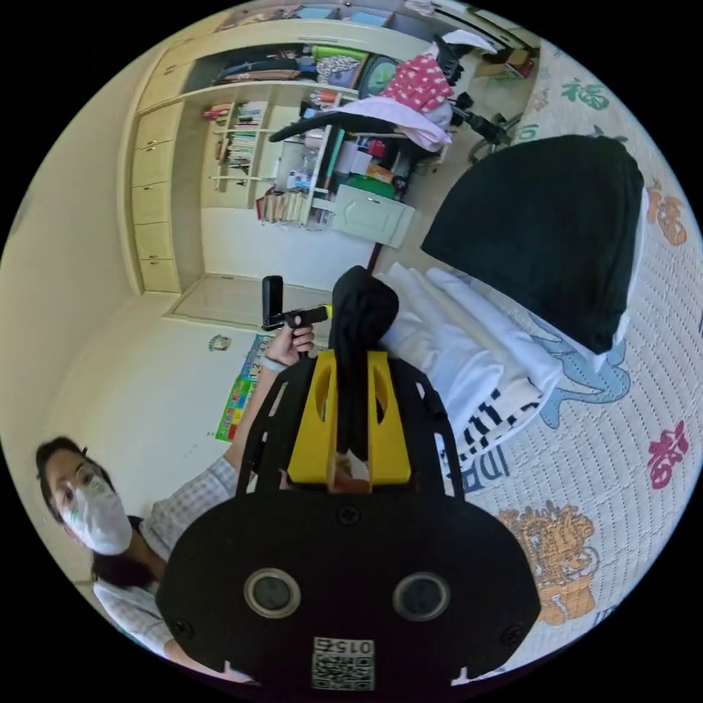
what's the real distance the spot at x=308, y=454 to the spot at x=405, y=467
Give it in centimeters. 3.3 cm.
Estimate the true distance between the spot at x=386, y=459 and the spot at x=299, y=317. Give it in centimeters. 34.4 cm.
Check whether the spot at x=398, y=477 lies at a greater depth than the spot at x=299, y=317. Nope.
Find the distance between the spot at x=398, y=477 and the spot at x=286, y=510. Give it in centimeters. 3.5 cm.
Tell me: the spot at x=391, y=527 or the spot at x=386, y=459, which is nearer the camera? The spot at x=391, y=527.
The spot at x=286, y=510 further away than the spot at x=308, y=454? Nope.
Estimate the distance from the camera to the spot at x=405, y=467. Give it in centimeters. 6.1 cm.
